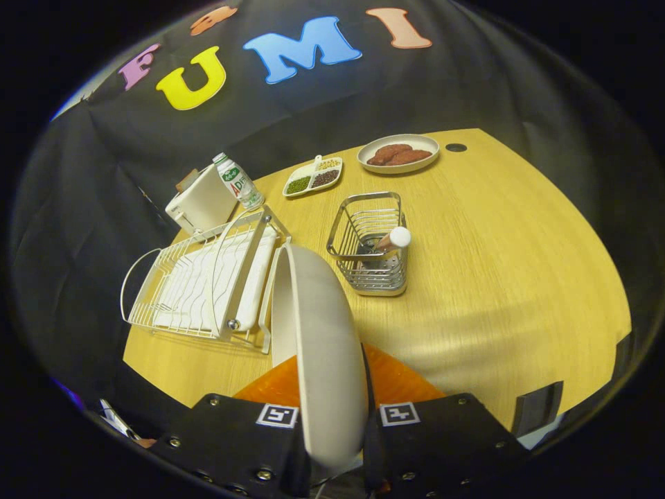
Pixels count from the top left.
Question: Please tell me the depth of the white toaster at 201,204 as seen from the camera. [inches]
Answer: 19.5 in.

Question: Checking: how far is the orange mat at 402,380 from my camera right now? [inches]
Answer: 3.3 in.

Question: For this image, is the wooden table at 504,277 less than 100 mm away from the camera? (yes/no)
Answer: No.

